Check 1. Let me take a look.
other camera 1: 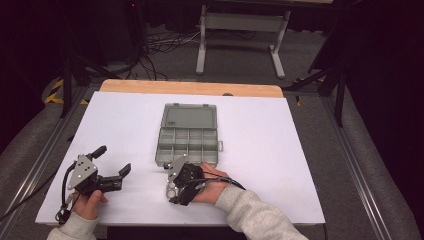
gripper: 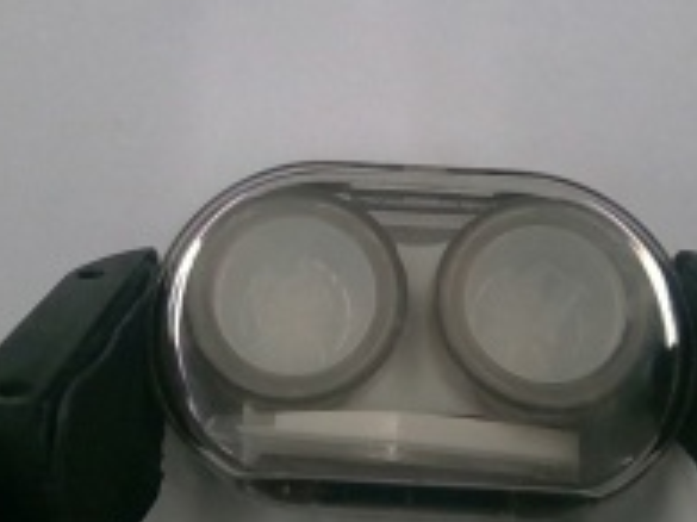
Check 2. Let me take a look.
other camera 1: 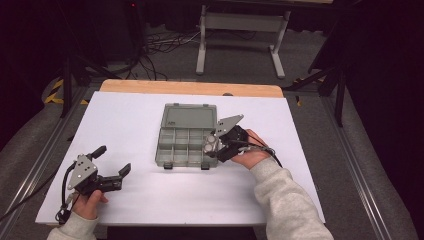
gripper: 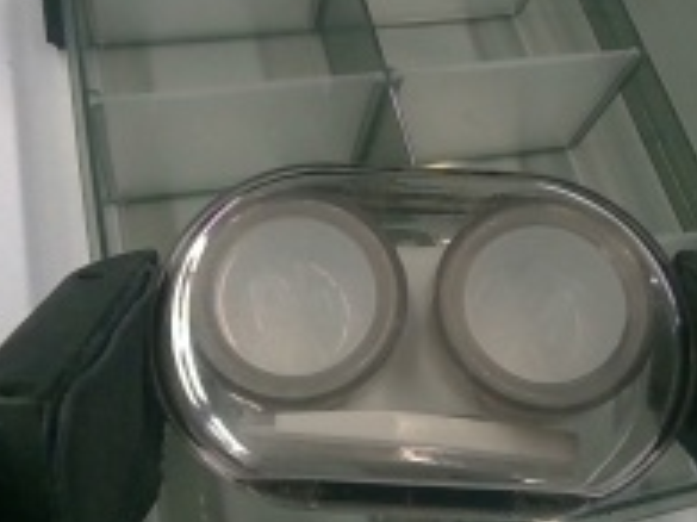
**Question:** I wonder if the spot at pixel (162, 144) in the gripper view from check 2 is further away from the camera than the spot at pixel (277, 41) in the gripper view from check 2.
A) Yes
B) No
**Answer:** B

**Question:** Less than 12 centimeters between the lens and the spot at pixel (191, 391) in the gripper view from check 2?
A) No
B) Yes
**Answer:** B

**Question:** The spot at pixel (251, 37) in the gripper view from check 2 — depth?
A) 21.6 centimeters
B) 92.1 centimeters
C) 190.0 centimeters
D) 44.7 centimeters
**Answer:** A

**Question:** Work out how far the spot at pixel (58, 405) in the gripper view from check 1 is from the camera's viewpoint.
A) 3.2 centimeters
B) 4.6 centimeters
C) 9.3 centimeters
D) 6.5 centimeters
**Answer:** D

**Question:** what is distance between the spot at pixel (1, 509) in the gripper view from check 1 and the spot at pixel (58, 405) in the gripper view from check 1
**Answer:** 0.9 centimeters

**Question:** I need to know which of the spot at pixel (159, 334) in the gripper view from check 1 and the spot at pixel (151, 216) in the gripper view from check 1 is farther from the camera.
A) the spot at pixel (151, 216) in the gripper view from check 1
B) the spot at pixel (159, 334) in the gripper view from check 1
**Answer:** A

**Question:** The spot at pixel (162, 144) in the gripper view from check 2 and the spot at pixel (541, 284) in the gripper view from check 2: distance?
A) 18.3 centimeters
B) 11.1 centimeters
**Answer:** B

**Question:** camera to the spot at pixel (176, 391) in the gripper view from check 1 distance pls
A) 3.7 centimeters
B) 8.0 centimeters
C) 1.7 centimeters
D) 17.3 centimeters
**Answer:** B

